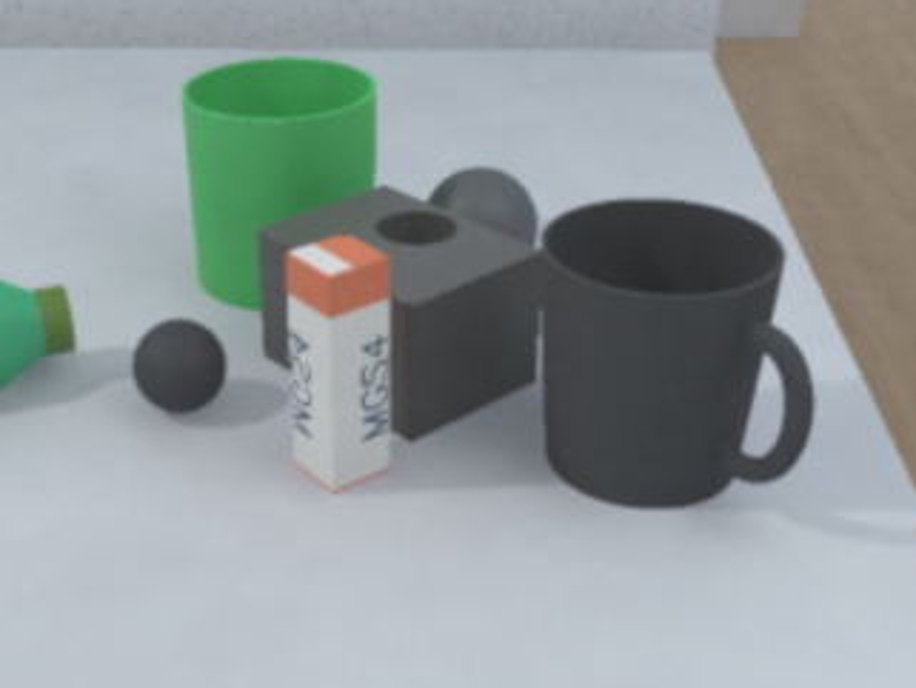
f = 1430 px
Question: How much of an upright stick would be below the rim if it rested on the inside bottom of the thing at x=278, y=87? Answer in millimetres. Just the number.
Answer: 93

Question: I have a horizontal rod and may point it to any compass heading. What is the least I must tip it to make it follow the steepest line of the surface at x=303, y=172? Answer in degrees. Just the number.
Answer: 89

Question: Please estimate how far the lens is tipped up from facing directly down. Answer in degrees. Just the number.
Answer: 61

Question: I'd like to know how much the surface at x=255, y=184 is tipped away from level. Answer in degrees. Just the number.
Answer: 89

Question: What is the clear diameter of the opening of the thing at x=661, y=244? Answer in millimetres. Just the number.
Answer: 83

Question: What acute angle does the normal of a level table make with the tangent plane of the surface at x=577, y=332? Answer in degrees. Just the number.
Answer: 4

